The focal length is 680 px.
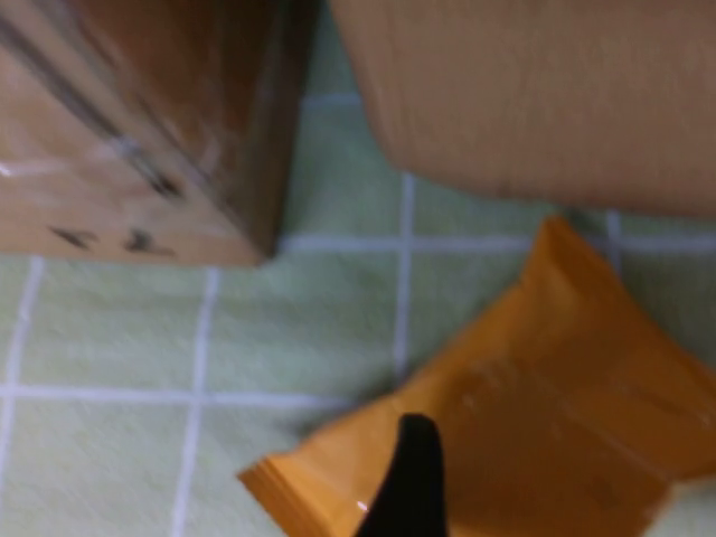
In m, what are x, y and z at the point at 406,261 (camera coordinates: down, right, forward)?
(-0.006, 0.013, 0.173)

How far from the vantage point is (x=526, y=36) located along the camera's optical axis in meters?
0.10

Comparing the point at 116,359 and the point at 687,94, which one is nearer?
the point at 687,94

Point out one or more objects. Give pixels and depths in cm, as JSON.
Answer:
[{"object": "packet", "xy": [537, 415], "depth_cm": 14.9}]

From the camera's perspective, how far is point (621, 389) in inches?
5.87

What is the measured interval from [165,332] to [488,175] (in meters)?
0.09

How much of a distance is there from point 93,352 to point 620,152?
13.4cm

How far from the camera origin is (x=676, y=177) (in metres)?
0.14

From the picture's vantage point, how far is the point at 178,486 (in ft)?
0.54

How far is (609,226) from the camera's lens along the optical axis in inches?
6.59

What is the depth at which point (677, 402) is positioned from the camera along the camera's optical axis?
0.481 feet

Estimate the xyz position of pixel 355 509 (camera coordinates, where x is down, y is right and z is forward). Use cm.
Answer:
(4.9, 0.0, 14.9)

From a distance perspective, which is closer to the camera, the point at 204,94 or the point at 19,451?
the point at 204,94

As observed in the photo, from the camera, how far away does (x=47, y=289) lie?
7.19 inches

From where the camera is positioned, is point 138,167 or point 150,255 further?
point 150,255

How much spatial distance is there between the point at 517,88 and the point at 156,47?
6.0cm

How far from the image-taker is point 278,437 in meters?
0.16

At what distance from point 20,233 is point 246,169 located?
59 mm
